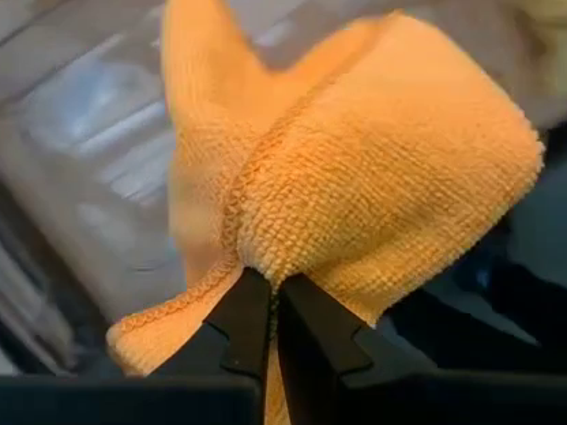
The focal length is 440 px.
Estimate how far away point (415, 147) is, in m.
0.110
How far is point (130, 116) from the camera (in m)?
0.291
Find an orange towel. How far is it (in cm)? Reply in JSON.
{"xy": [367, 169], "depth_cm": 10.7}
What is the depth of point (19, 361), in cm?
35.6
